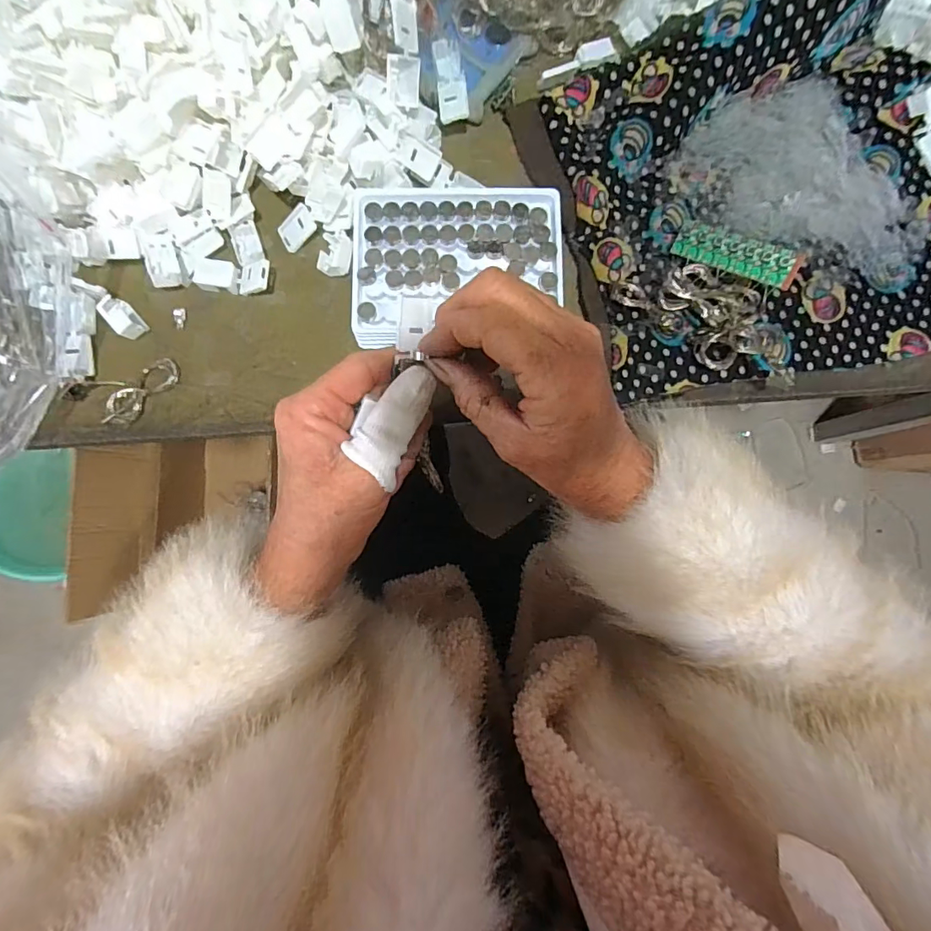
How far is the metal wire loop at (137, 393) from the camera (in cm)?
31.8
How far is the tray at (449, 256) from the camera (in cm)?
31.3
